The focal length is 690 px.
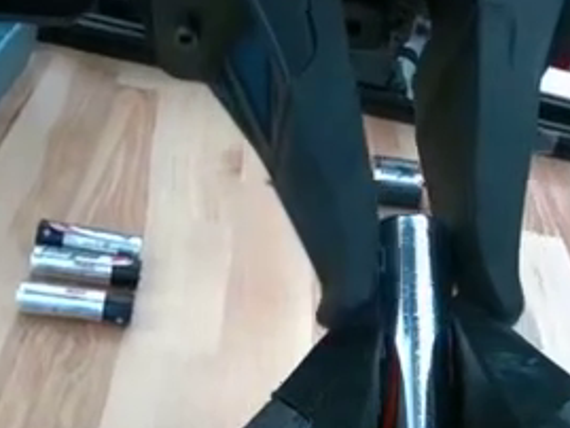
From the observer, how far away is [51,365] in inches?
11.43

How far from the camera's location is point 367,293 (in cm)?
10.2

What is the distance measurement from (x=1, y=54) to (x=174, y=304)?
6.76 inches

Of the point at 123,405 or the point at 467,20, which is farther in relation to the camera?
the point at 123,405

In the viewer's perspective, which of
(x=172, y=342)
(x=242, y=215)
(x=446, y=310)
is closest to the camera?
(x=446, y=310)

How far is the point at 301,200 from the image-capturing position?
0.363ft

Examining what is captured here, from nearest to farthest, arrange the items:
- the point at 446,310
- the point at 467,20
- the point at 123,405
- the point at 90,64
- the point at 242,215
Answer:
the point at 446,310
the point at 467,20
the point at 123,405
the point at 242,215
the point at 90,64

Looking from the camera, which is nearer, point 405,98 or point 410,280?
point 410,280

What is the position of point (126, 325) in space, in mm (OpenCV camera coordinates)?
(-71, 50, 314)

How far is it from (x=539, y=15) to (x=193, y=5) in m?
0.063

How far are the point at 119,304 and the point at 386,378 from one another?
0.765ft

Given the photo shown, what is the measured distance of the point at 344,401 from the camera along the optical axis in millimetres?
74

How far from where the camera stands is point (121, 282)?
0.325 meters

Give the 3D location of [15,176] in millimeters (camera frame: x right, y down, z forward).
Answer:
(-143, -20, 376)

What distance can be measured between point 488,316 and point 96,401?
8.69 inches

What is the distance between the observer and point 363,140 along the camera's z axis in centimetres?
10.9

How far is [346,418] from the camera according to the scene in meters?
0.071

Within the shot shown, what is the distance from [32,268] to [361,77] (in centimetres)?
28.7

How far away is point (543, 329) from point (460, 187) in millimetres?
297

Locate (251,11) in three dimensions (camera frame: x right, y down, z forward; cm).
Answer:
(-0.5, -3.4, 11.8)

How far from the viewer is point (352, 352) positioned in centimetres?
8.8

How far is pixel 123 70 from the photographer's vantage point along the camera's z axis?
485 millimetres

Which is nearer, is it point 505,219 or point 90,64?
point 505,219
